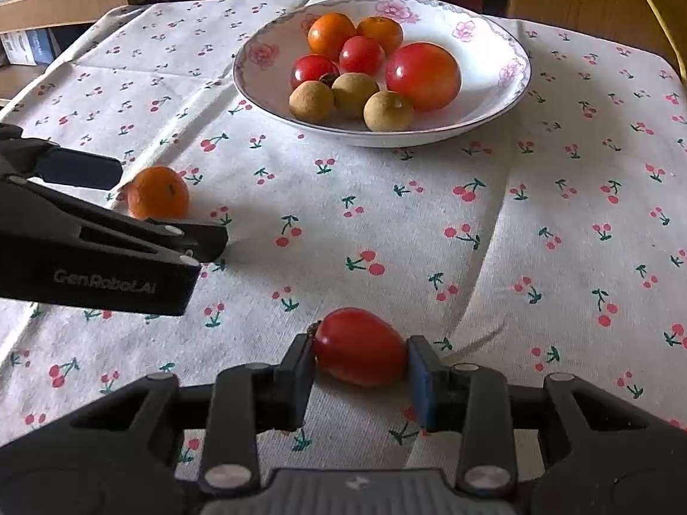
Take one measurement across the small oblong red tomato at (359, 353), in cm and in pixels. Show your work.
Real size: about 2.5 cm
Opposite edges: (350, 384), (373, 313)
Size in the image = sqrt((373 - 350)^2 + (384 - 313)^2) = 75 px
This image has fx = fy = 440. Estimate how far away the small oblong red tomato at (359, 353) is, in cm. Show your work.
Distance = focal length * real size / size in the image = 440 * 2.5 / 75 = 14.7 cm
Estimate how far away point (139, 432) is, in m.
0.063
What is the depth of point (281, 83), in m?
0.266
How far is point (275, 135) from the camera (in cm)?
25.6
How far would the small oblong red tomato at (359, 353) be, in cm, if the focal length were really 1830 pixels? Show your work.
Distance = focal length * real size / size in the image = 1830 * 2.5 / 75 = 61.0 cm
